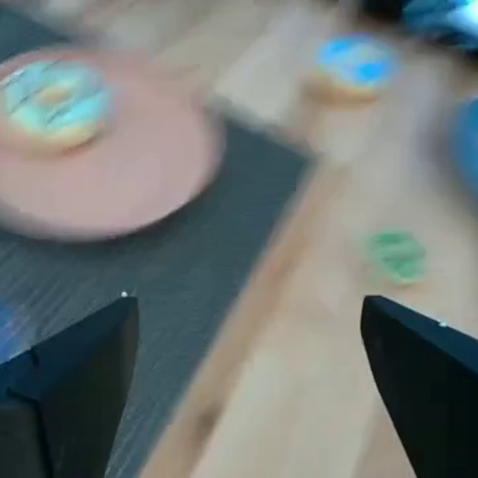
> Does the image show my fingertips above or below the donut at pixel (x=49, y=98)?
below
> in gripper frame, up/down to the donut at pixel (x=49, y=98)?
47 millimetres up
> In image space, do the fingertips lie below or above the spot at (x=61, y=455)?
above
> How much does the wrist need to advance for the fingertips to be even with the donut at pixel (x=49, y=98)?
~248 millimetres
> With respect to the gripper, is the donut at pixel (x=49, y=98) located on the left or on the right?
left
